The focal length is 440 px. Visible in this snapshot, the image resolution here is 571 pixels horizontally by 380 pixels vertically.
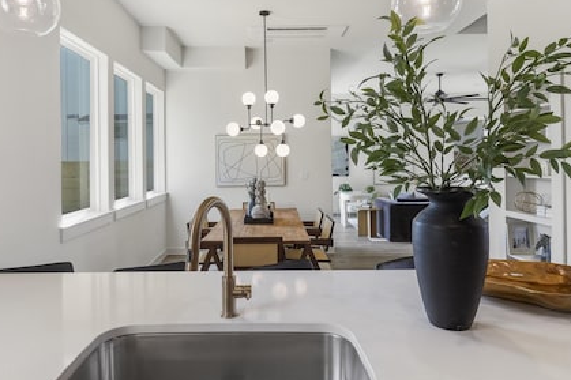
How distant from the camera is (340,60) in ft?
20.1

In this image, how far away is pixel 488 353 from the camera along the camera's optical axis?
36.9 inches

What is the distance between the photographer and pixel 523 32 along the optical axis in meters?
3.60

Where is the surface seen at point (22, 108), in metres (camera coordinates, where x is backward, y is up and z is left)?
(-2.29, 0.45, 1.44)

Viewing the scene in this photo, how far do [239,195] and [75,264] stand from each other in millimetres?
2780

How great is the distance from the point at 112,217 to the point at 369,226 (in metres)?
4.52

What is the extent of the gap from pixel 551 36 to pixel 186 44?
381cm

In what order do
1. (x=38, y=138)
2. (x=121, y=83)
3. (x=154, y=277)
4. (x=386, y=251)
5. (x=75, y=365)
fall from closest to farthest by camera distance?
(x=75, y=365)
(x=154, y=277)
(x=38, y=138)
(x=121, y=83)
(x=386, y=251)

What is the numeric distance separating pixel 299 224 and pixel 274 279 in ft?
8.09

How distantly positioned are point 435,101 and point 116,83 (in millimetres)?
3929

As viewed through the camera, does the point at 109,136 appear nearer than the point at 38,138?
No

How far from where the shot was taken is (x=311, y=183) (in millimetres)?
5614

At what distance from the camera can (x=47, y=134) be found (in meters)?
2.57

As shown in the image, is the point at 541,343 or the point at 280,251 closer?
the point at 541,343

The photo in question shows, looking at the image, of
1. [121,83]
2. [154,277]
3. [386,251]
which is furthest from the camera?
[386,251]

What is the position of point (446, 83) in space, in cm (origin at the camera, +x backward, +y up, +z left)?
(-829, 202, -302)

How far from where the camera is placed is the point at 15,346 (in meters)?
0.95

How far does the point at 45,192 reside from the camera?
8.43ft

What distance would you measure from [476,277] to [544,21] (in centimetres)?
313

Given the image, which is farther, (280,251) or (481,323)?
(280,251)

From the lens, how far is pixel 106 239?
3672 mm

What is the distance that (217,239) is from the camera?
3094 mm

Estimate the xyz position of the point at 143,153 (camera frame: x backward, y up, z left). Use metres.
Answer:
(-4.86, 0.42, 1.61)
